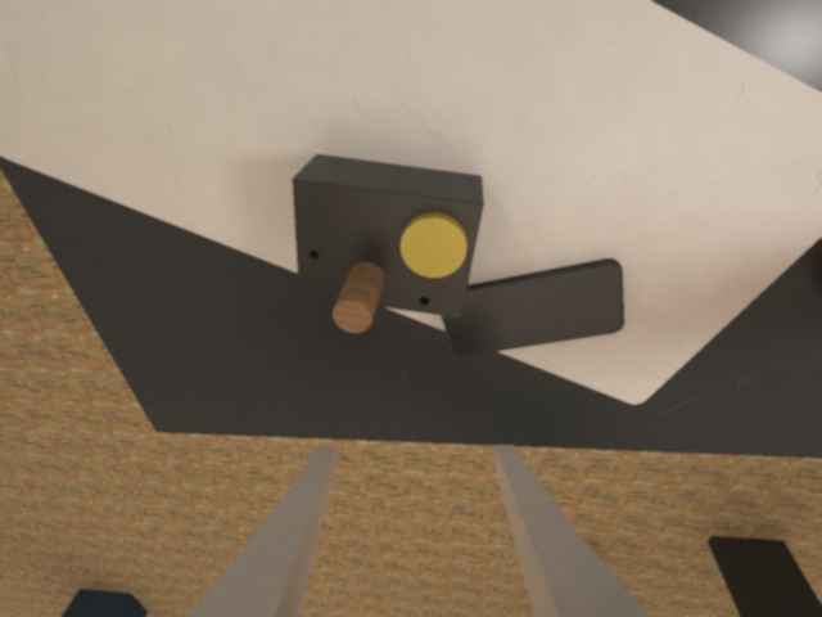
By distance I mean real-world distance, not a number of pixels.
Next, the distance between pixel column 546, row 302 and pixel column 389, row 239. approx. 147 millimeters
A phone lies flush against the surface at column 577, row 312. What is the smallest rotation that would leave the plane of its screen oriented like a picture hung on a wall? approx. 90 deg
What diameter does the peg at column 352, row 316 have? approx. 24 millimeters
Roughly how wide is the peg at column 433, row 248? approx. 42 millimeters
